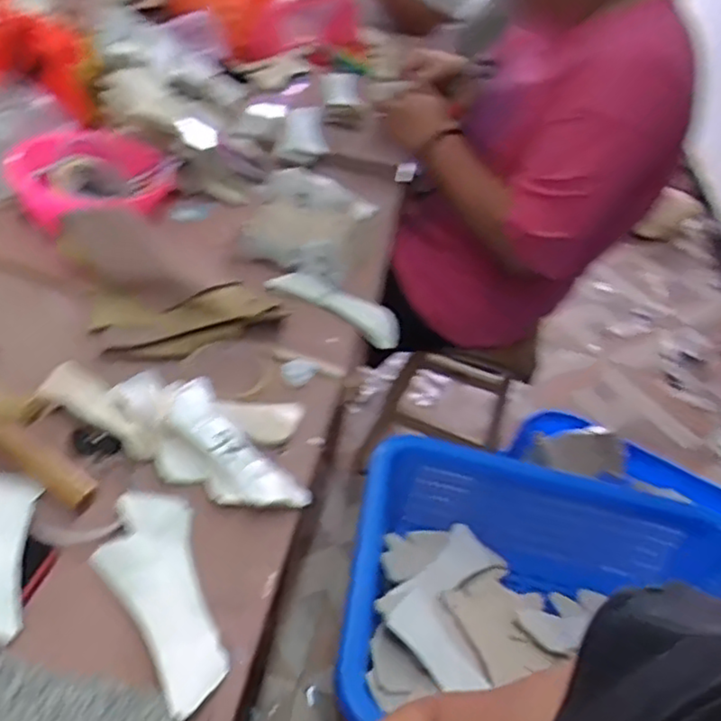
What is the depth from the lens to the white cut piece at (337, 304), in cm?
84.9
